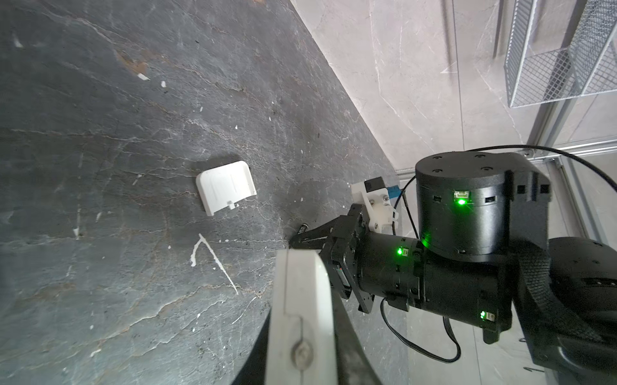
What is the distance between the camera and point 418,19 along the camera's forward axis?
0.392m

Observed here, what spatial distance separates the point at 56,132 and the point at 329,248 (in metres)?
0.206

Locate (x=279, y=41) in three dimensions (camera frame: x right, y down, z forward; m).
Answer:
(-0.043, -0.197, 0.320)

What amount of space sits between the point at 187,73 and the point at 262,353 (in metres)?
0.219

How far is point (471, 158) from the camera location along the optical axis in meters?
0.160

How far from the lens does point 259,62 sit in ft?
0.915

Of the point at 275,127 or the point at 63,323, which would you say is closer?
the point at 63,323

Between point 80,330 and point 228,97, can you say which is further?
point 228,97

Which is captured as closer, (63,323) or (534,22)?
(63,323)

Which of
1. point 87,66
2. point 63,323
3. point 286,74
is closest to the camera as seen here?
point 63,323

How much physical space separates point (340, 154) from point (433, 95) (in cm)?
30.9

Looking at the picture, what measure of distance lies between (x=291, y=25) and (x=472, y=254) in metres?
0.378

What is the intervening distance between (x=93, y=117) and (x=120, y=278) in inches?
3.98

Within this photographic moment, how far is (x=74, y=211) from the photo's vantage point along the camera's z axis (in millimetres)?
130

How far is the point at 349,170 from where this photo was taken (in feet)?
1.561

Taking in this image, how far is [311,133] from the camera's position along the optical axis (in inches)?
14.27

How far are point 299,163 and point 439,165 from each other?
19.8 centimetres

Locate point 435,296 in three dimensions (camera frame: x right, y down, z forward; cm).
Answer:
(10.1, 8.5, 17.2)

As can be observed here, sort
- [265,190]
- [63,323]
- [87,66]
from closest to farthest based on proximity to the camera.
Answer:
[63,323] < [87,66] < [265,190]

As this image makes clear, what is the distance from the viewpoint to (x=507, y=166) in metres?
0.138

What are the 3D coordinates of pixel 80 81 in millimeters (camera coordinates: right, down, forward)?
(-148, -61, 139)

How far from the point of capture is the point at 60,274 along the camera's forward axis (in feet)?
0.403

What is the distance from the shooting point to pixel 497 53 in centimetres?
43.3
